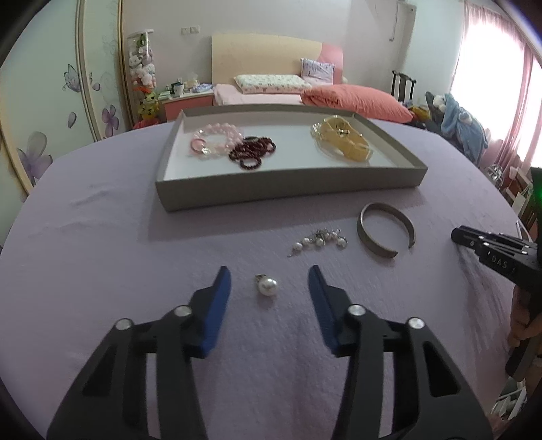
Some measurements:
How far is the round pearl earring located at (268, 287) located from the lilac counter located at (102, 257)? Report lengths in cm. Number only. 14.8
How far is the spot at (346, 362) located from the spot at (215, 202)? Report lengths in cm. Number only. 16.7
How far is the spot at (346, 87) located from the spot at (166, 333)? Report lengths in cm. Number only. 157.0
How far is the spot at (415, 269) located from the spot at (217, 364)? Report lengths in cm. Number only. 17.9
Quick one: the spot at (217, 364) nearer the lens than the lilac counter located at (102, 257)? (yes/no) Yes.
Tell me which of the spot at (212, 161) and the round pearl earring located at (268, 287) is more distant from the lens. spot at (212, 161)
